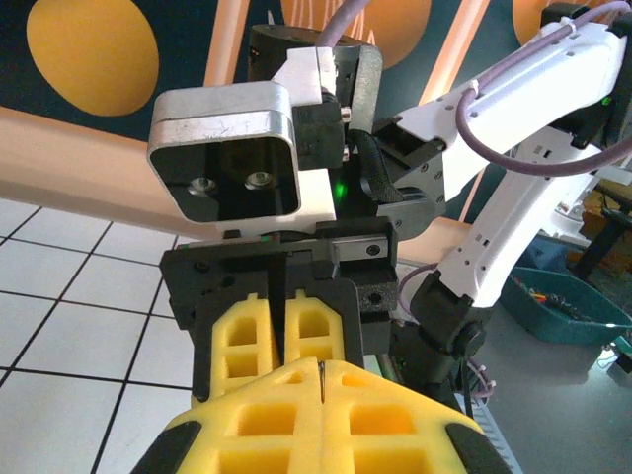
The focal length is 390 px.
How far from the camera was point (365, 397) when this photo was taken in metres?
0.073

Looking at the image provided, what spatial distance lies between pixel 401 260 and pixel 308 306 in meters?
0.696

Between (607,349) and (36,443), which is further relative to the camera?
(607,349)

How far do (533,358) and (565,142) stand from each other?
1.412ft

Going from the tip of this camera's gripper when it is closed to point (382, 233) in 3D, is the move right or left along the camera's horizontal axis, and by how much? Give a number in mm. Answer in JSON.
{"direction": "right", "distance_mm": 28}

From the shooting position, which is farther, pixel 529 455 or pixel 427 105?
pixel 529 455

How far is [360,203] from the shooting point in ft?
0.805

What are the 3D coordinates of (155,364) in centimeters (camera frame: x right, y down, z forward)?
(-16.8, 13.3, 41.2)

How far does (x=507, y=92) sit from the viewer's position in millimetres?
281

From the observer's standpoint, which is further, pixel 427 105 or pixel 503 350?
pixel 503 350

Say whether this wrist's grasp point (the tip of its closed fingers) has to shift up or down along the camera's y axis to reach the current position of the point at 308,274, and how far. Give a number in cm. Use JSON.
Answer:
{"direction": "up", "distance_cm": 2.1}

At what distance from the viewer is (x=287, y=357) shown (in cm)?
12.6

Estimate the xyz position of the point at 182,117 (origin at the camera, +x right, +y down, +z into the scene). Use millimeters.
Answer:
(-37, -34, 110)

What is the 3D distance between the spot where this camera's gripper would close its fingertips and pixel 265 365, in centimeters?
3.6

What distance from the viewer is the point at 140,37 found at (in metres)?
0.566

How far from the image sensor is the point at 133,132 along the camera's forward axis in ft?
2.066

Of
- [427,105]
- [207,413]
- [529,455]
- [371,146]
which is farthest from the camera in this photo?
[529,455]

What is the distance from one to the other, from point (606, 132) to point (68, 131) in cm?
70.4

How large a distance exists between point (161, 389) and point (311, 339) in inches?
12.71

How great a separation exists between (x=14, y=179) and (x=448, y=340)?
0.703 meters

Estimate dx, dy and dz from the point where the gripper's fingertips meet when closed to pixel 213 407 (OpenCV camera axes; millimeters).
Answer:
(-19, -4, -25)

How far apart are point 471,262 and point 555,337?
38.9 cm

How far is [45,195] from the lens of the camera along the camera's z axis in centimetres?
64.4

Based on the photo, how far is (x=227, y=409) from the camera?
6.8 centimetres

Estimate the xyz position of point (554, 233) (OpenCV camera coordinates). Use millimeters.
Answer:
(754, -18, 1216)

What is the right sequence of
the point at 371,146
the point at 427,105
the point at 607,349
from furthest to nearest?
the point at 607,349
the point at 427,105
the point at 371,146

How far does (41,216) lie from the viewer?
562mm
